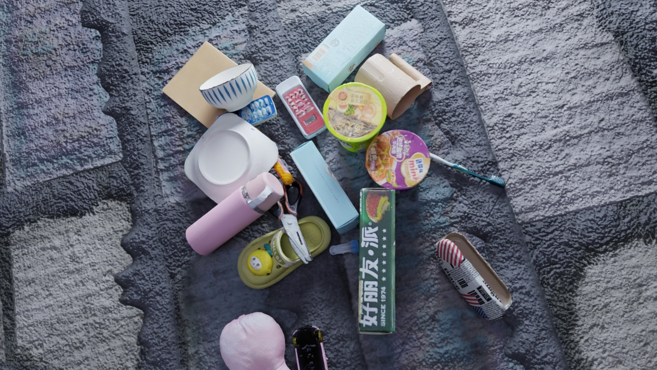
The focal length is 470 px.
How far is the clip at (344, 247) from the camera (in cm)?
88.5
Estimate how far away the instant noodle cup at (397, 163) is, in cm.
86.6
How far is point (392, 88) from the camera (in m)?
0.879
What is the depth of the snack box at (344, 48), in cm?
95.7
